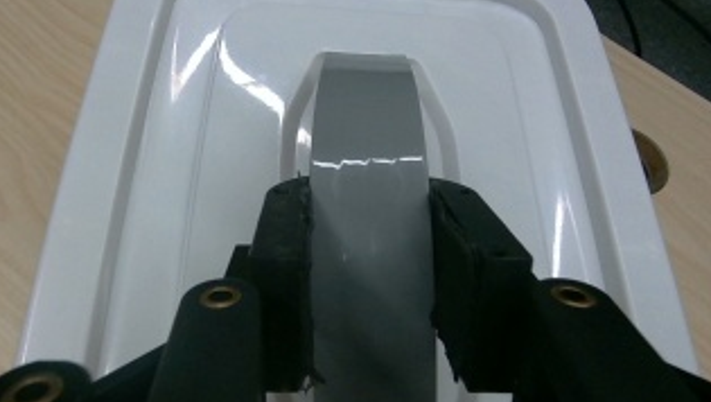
distance camera to the spot at x=310, y=195: 99mm
the spot at x=152, y=213 z-depth: 182mm
depth to the spot at x=274, y=7: 223mm
sensor-to-spot at x=16, y=80 distance: 275mm
sensor-to-spot at x=685, y=236 distance: 307mm
distance from camera to the spot at x=520, y=114: 225mm
